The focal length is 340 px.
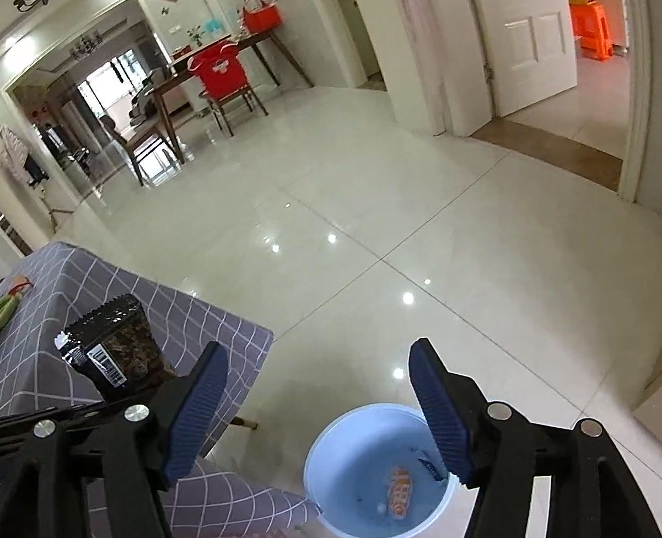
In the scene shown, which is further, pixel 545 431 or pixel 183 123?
pixel 183 123

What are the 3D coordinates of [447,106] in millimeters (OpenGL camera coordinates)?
(564, 766, -1422)

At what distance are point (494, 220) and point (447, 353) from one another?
1.729 ft

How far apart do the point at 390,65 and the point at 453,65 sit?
332 millimetres

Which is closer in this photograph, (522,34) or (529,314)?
(529,314)

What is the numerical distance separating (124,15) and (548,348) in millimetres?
5918

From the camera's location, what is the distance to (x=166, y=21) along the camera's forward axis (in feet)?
10.263

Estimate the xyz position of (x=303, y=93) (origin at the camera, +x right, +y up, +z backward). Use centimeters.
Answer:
(-23.9, 162.5, -285.4)

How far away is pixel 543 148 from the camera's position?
1.244 m

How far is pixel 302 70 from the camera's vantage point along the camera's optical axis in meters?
2.825

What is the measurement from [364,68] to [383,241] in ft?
6.619

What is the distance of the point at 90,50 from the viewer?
3378 mm

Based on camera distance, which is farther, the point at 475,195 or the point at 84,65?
the point at 84,65

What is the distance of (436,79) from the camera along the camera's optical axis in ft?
4.340

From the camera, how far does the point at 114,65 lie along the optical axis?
375.1cm

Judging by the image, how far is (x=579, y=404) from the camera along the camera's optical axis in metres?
0.600

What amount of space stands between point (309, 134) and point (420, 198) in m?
1.117

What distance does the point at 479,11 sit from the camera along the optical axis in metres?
1.119

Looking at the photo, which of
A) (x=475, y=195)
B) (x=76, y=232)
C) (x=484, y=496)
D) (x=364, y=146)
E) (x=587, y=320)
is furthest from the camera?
(x=76, y=232)

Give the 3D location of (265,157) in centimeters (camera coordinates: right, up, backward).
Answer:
(-41.7, 71.1, -207.3)

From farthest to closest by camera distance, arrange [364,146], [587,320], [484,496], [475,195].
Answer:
[364,146] → [475,195] → [587,320] → [484,496]

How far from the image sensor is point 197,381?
0.089m

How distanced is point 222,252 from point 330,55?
1957 mm
